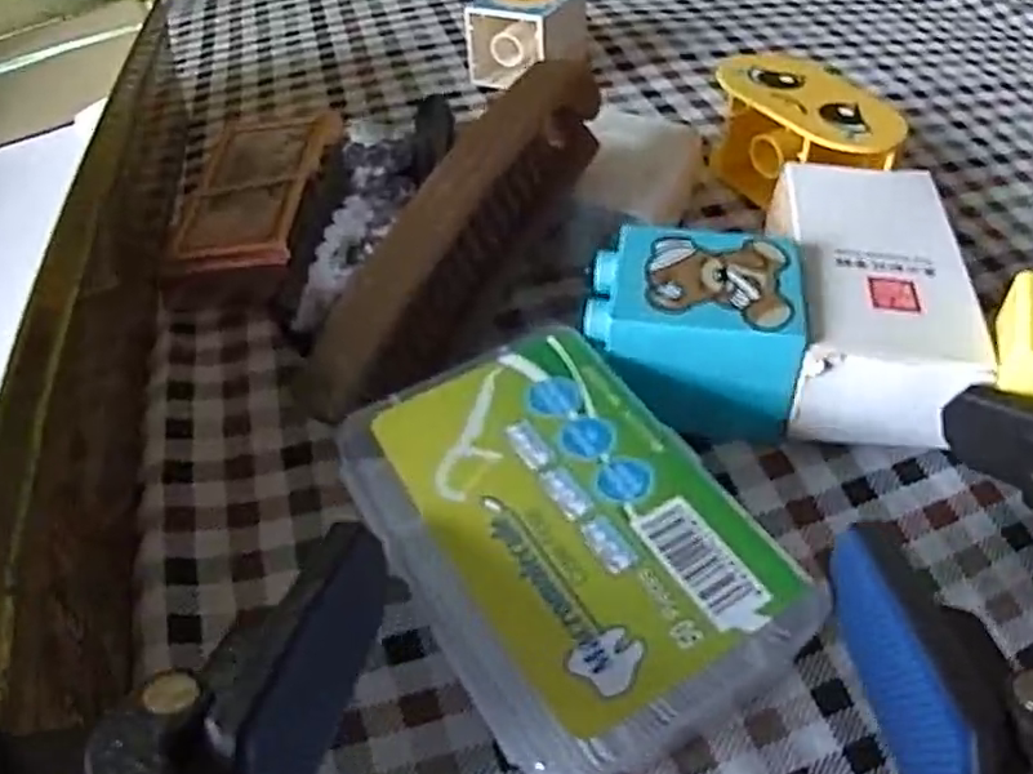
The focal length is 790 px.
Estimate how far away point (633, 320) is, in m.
0.148
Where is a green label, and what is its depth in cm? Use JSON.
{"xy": [586, 547], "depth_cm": 11.5}
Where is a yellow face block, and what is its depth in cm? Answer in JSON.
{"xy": [805, 128], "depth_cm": 20.5}
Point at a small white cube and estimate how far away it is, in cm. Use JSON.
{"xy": [521, 31], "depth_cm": 26.6}
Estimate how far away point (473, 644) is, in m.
0.105
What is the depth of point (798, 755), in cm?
11.6
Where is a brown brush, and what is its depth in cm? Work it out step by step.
Location: (457, 238)
Edges: (407, 205), (509, 277)
Size in pixels = sqrt((509 - 407)^2 + (277 - 205)^2) = 125 px
True size: about 2.7 cm
Depth = focal length * true size / size in pixels = 790 * 2.7 / 125 = 17.1 cm
